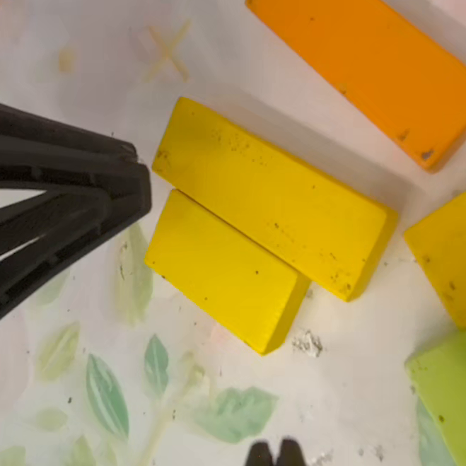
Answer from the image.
Relative to the camera, the bright yellow block at x=221, y=269 sits at a depth of 17 centimetres.
A grasp on the bright yellow block at x=221, y=269 requires a jaw opening of about 3 centimetres.
Physically, the bright yellow block at x=221, y=269 is about 6 centimetres in length.
